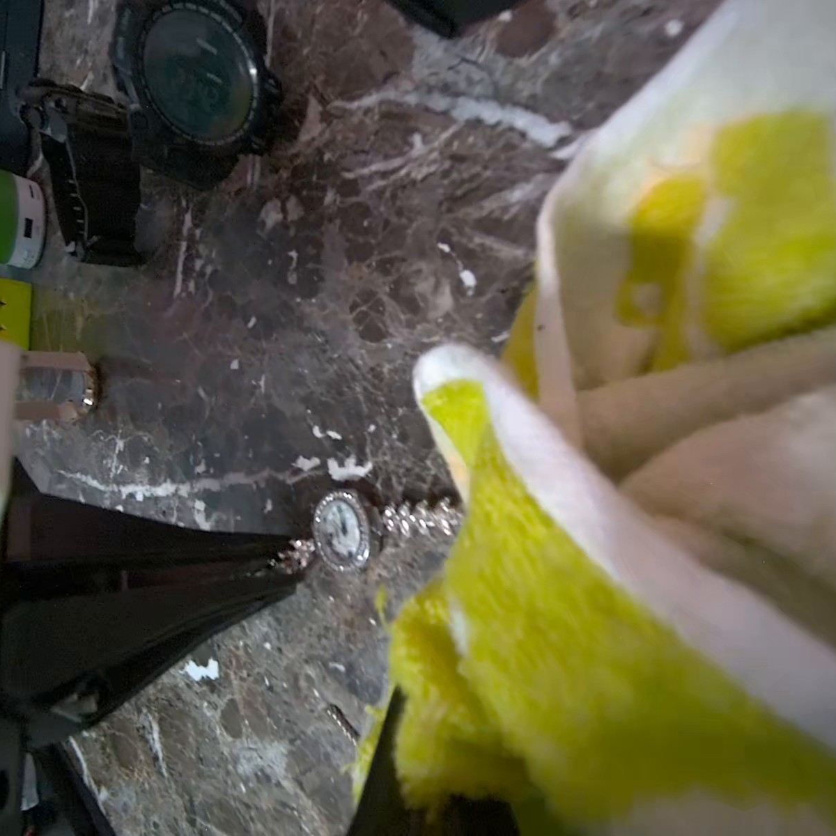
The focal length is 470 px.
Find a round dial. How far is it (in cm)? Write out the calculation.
Location: (198, 65)
Endpoints: (160, 113), (237, 36)
Size in pixels = √((237 - 160)² + (113 - 36)²) = 109 px
Physical size ≈ 3.6 cm
Distance from the camera = focal length · physical size / size in pixels = 470 · 3.6 / 109 = 15.5 cm
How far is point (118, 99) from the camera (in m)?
0.268
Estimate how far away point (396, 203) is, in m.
0.147
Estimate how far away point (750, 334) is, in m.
0.079
